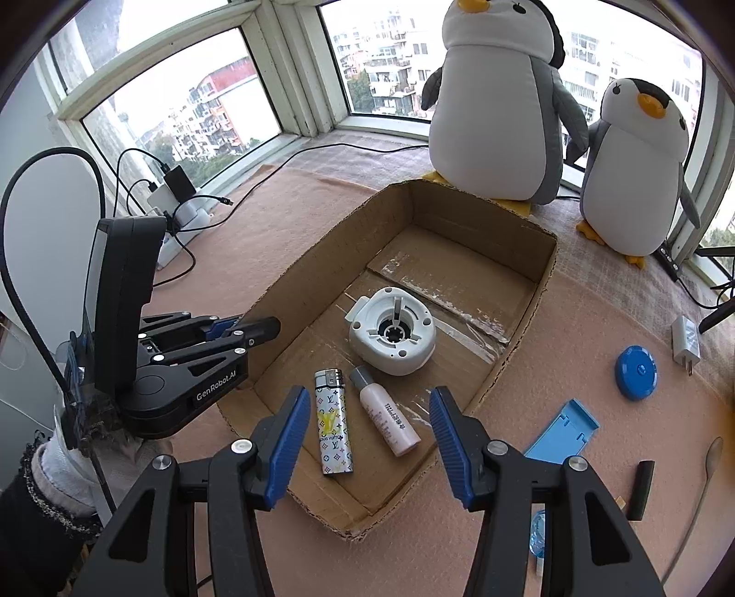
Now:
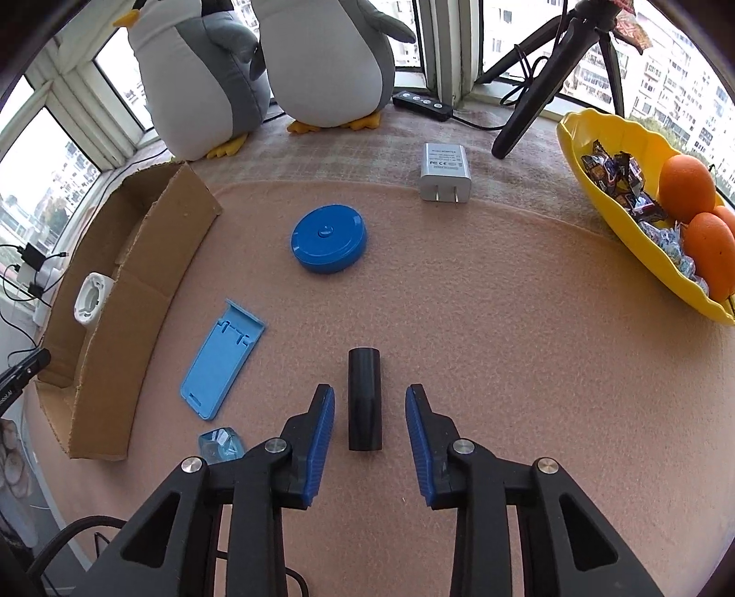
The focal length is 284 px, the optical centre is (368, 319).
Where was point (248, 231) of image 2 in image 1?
[574, 332]
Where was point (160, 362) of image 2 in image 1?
hidden
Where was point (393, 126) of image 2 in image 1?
[651, 274]
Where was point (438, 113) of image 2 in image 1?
[674, 274]
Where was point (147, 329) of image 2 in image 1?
hidden
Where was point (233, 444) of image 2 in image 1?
hidden
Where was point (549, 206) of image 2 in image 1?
[715, 381]
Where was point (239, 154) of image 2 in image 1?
hidden
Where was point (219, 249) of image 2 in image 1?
[548, 336]
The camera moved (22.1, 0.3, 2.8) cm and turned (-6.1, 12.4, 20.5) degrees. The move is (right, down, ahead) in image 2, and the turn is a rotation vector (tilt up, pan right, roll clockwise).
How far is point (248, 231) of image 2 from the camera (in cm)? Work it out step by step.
In image 1: (574, 332)
Lens distortion: too large to triangulate
Depth by eye ~ 20.7 cm
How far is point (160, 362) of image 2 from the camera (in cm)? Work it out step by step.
In image 1: hidden, so can't triangulate
Depth by eye ~ 17.8 cm
